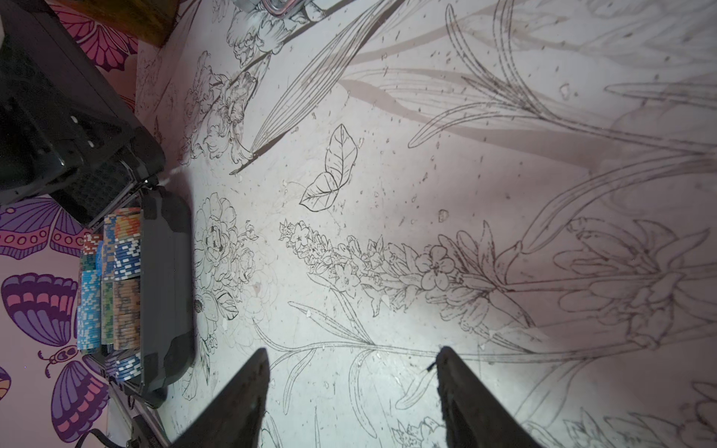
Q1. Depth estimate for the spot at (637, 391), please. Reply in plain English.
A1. Estimated at 9.0 centimetres.

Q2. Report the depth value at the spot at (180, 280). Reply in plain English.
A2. The depth is 29.9 centimetres.

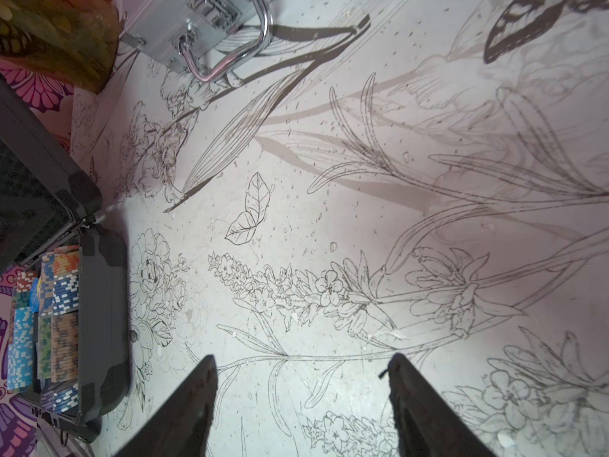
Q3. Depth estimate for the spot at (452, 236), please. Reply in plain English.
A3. Estimated at 13.6 centimetres.

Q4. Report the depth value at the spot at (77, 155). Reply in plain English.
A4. The depth is 50.0 centimetres.

